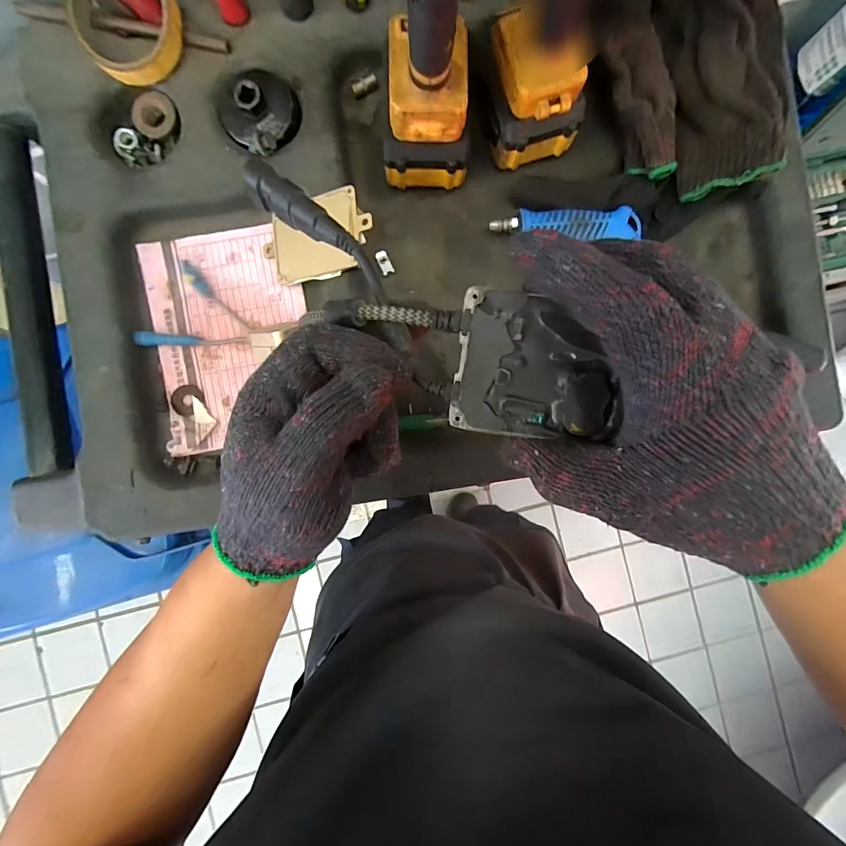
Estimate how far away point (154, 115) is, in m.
0.35
